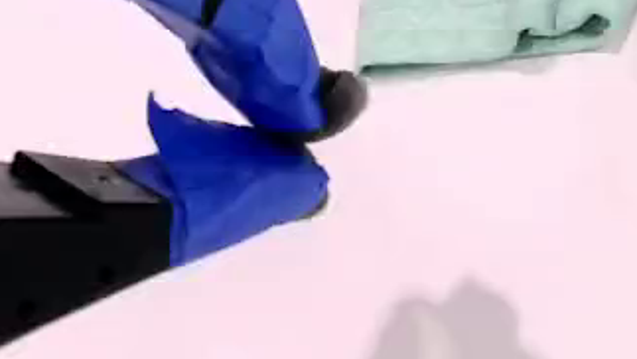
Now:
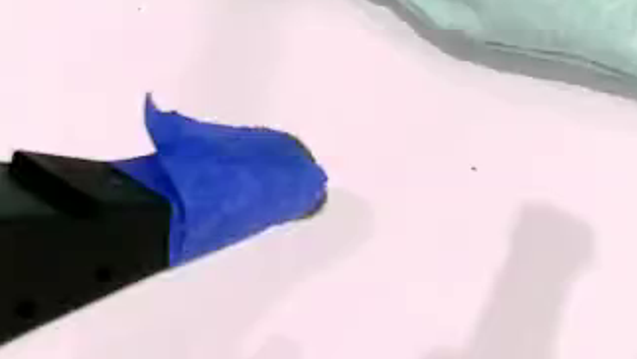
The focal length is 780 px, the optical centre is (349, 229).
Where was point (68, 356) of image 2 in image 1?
[421, 315]
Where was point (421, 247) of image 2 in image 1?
out of view
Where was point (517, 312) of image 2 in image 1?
out of view
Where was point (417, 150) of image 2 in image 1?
out of view
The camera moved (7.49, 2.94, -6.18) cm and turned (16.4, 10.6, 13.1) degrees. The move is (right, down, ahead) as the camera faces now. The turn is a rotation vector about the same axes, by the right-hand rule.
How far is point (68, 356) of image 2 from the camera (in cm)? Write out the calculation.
Match in image 1: (421, 315)
Lens distortion: small
Corrected for the turn = (421, 315) rotated by (-16.4, -10.6, -13.1) degrees = (322, 550)
Shift in x = 322 - 68 = 254 px
Pixels from centre = 322 - 349 = -27 px
Depth = (focal length * move right - pixels from centre * move ahead) / shift = (780 * 7.49 - (-27) * (-6.18)) / 254 = (5842.2 - 166.86) / 254 = 5675.34 / 254 = 22.3 cm
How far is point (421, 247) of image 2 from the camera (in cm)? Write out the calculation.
Match in image 1: out of view, so can't triangulate
Estimated depth: about 17.2 cm
